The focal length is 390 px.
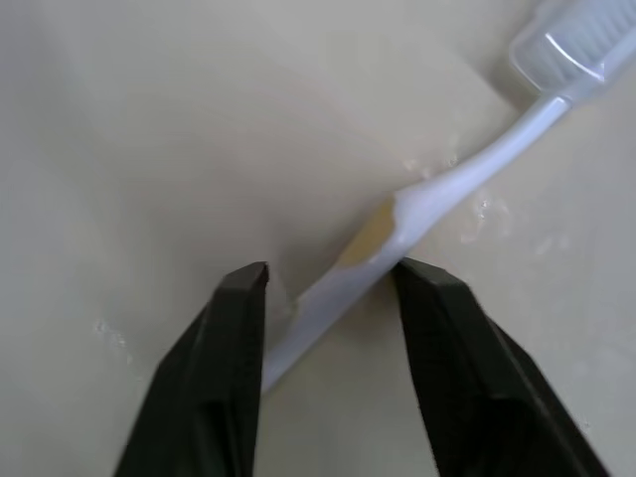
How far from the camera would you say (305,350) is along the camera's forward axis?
9.2cm

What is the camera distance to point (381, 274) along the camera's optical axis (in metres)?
0.090

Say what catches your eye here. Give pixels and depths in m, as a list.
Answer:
- toothbrush [418,205]: 0.090 m

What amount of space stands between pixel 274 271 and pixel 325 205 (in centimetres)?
2.2

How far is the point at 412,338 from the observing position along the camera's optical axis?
0.082 meters

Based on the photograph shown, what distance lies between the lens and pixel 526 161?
0.340ft

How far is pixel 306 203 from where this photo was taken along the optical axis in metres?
0.106

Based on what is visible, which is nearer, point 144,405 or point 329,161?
point 144,405

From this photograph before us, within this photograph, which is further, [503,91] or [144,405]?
[503,91]

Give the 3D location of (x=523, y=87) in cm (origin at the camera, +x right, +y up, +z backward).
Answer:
(5.5, 3.9, -10.1)

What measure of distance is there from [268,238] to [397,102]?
0.165 feet

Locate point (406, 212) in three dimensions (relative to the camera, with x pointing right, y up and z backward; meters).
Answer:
(0.021, 0.006, -0.089)

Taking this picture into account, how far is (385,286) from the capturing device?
0.313ft

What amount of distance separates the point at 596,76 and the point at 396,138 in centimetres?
5.1

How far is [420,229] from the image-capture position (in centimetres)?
9.1

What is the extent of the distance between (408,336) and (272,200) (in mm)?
50

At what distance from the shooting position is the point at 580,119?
0.101 metres
